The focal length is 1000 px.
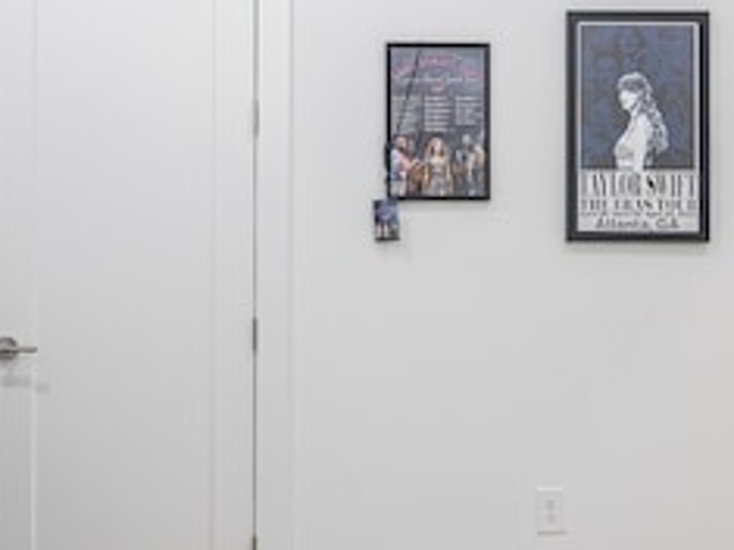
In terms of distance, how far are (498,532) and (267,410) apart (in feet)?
2.31

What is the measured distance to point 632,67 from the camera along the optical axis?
106 inches

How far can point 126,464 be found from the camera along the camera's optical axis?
271cm

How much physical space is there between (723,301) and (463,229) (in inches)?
28.7

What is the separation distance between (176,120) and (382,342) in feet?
2.69

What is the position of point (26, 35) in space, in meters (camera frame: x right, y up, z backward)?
(-0.93, 0.65, -2.67)

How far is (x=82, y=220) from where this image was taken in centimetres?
269

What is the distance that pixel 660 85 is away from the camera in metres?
2.70

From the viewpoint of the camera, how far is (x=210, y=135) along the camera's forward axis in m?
2.69

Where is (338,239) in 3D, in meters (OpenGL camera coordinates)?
(-0.08, 0.10, -2.71)

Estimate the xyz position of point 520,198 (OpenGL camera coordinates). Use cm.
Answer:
(41, 21, -272)

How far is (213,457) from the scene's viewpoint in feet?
8.90

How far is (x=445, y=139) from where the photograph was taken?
2690 mm

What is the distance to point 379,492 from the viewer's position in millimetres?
2717

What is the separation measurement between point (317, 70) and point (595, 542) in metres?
1.48

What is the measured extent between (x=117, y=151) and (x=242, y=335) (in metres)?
0.61

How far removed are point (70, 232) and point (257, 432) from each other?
74 cm

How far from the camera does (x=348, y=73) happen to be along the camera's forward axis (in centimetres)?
269
